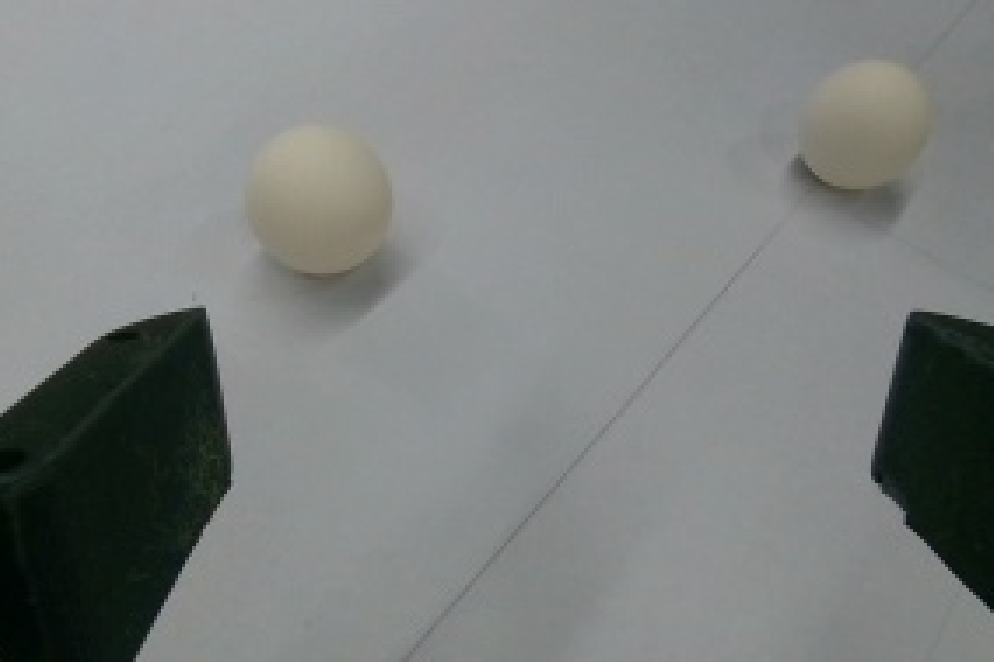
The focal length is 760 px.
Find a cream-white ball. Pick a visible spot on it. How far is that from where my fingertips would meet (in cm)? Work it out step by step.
Where the fingertips would meet: pixel (536, 380), depth ≈ 10.8 cm
Cream-white ball: pixel (320, 204), depth ≈ 19.5 cm
Forward = object depth - fingertip depth = 19.5 - 10.8 = 8.7 cm
Right of the fingertips ≈ -5.2 cm
Down from the fingertips ≈ -4.9 cm
Straight-line distance = √(forward² + right² + down²) = √(8.7² + (-5.2)² + (-4.9)²) = 11.3 cm
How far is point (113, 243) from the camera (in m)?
0.219
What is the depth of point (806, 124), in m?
0.250
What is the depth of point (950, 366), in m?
0.085
